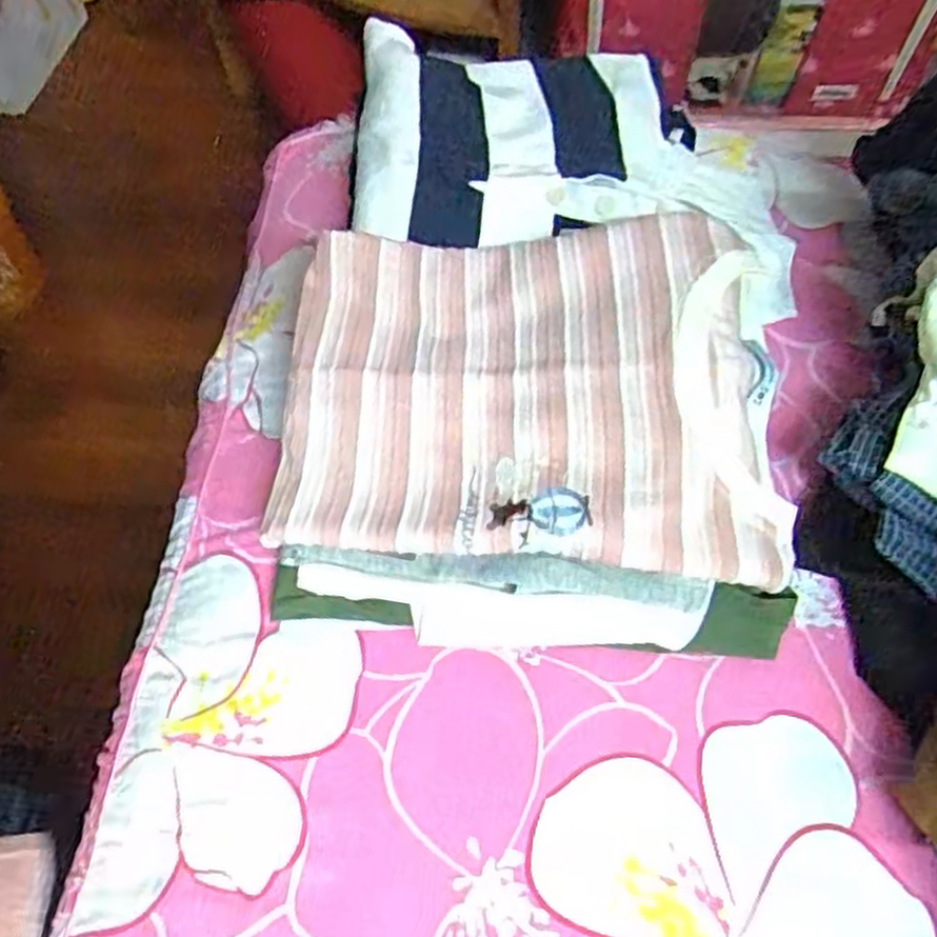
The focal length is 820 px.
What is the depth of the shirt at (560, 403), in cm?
53.8
